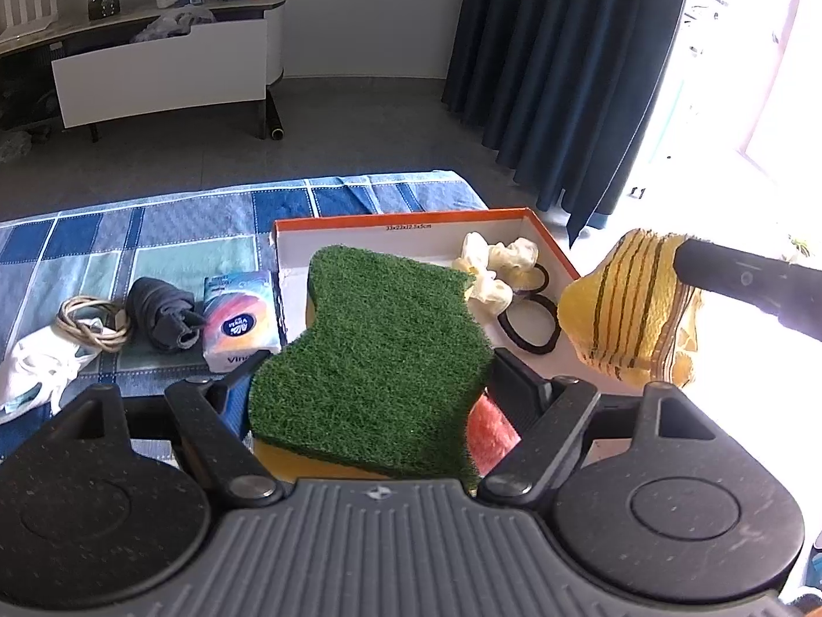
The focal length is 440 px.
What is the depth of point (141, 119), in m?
1.30
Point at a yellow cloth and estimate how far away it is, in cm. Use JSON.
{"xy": [627, 319], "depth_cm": 16.9}
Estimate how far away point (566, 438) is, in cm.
7.1
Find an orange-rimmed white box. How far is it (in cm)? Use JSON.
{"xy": [430, 237], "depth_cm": 36.1}
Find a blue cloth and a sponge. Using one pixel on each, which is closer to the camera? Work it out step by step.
Blue cloth: at (27, 266), depth: about 31.1 cm
Sponge: at (378, 387), depth: about 11.6 cm
Comparison: 11.6 < 31.1
Closer to the camera: sponge
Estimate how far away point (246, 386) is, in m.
0.11
